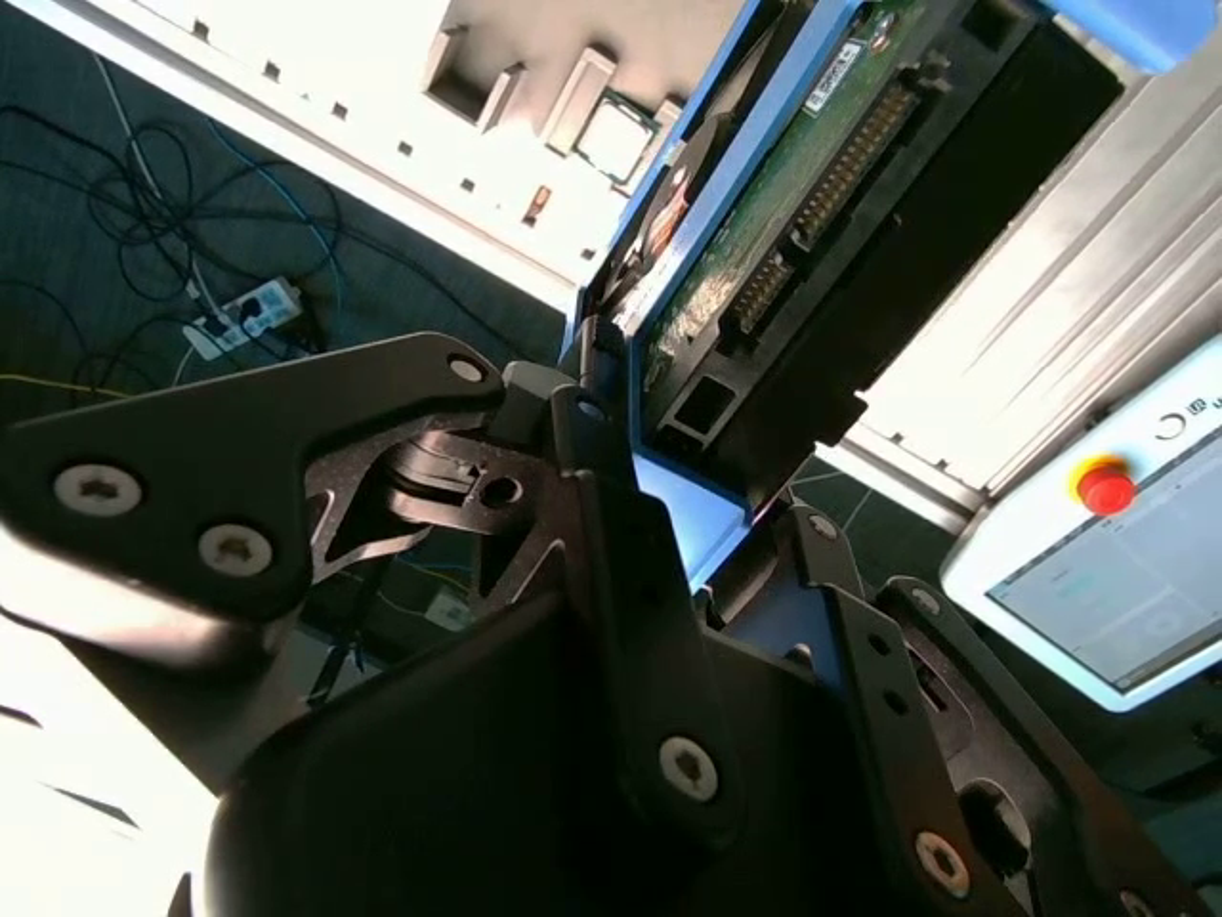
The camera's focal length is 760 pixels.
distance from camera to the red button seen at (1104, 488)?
Seen from the camera, the red button seen at (1104, 488) lies at a depth of 18 inches.
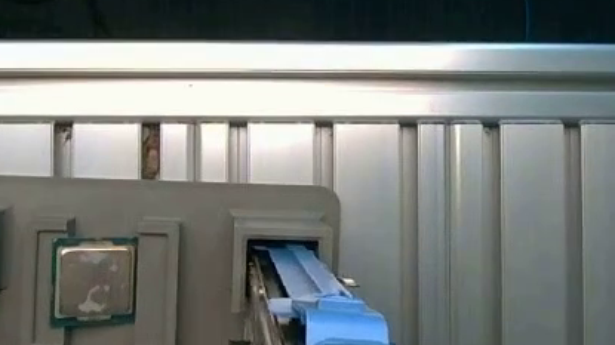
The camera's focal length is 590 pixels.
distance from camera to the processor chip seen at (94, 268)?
Seen from the camera, the processor chip seen at (94, 268) lies at a depth of 10 inches.
